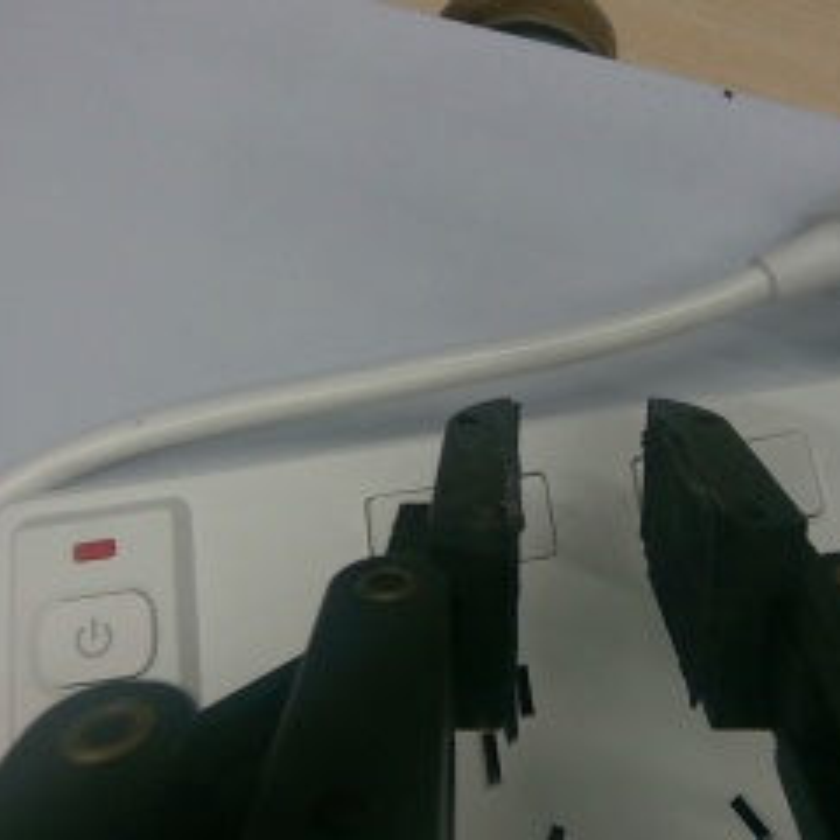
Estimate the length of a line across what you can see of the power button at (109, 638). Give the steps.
Physical span ≈ 1.8 cm
Edges: (36, 638), (152, 638)
Span in the image = 152 - 36 = 116 px
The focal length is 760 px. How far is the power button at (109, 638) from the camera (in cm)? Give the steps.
Depth = focal length * physical span / span in the image = 760 * 1.8 / 116 = 11.8 cm
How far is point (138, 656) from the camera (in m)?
0.12
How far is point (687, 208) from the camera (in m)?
0.16
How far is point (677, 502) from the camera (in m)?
0.09
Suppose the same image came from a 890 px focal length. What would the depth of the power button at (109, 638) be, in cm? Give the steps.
Depth = focal length * physical span / span in the image = 890 * 1.8 / 116 = 13.8 cm
